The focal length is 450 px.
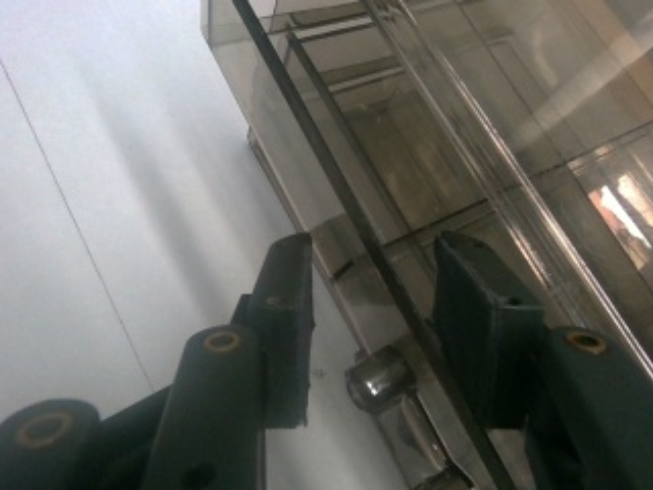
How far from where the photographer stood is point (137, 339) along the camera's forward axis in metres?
0.158

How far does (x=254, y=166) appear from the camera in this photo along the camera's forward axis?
0.632 ft

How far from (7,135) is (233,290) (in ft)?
0.342

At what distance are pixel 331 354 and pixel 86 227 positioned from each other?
0.104 meters

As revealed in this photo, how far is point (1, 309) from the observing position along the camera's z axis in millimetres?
151

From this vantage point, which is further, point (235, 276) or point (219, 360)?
point (235, 276)

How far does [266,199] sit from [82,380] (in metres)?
0.094

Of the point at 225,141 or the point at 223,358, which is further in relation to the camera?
the point at 225,141

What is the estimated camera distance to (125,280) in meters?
0.164

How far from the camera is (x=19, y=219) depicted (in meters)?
0.161

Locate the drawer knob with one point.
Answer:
[374,380]

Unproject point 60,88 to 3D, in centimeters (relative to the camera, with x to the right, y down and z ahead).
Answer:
(-10.9, -6.4, 18.2)

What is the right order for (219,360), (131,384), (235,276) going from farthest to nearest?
(235,276) > (131,384) > (219,360)

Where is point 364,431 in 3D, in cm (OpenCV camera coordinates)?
(1.4, 7.1, 16.7)

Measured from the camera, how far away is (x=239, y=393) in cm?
6.0

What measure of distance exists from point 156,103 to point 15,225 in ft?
0.239

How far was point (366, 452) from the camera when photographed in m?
0.165

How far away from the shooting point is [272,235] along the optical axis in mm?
184
